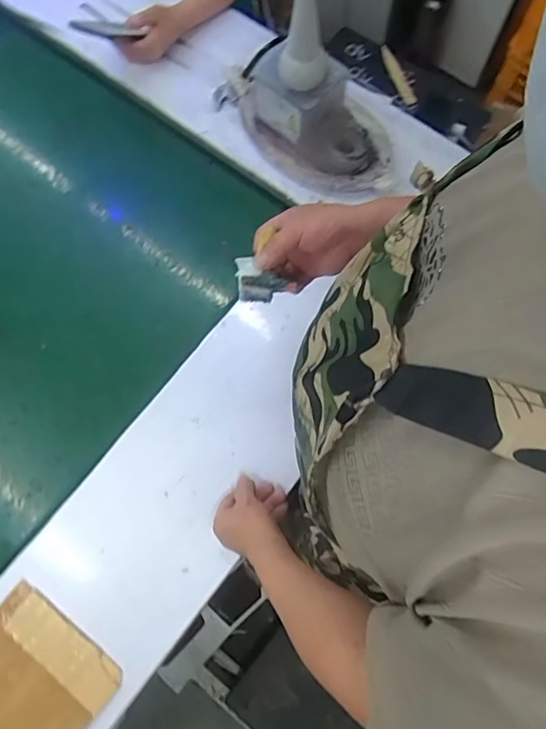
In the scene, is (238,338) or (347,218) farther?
(238,338)

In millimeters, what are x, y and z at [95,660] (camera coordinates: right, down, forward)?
(-239, 398, 675)

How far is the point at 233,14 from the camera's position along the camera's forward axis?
0.97m

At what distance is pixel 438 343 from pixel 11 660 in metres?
0.74

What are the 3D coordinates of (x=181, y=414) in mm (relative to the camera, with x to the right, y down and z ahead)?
(-138, 76, 760)

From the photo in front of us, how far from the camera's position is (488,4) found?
1.54 m

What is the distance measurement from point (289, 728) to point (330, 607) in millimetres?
787

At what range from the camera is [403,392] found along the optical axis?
0.821 ft

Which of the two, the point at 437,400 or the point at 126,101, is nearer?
the point at 437,400

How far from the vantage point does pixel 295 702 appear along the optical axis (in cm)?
105.2

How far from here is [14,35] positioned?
99.2 cm

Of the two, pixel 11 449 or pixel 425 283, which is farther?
pixel 11 449

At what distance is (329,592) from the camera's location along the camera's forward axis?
0.51 metres

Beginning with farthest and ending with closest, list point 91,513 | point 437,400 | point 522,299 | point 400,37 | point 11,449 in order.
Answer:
1. point 400,37
2. point 11,449
3. point 91,513
4. point 437,400
5. point 522,299

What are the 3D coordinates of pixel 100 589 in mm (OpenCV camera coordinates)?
(-242, 315, 702)

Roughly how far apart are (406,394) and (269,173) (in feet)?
2.33

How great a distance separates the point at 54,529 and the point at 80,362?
0.28 m

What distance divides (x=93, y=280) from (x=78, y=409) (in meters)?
0.23

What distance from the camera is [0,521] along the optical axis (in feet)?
2.53

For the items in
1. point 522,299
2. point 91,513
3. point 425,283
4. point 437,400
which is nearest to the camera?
point 522,299

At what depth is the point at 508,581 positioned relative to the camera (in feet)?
0.63

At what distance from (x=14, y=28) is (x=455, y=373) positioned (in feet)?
3.84

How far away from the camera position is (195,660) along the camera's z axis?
1.13m
